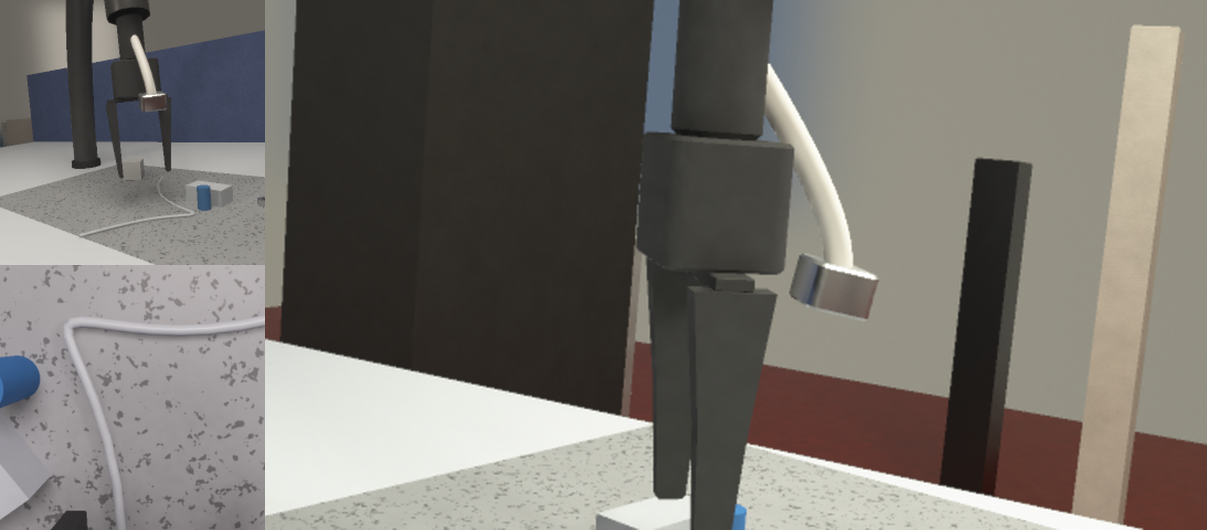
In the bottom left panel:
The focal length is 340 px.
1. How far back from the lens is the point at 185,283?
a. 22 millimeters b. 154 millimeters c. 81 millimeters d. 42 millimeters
b.
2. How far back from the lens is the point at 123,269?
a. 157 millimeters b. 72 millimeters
a.
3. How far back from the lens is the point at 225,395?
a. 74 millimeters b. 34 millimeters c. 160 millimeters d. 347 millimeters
c.
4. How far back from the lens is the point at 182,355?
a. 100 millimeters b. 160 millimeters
b.
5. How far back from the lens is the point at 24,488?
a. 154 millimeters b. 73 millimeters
a.
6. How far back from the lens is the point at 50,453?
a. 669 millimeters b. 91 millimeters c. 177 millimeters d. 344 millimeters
c.
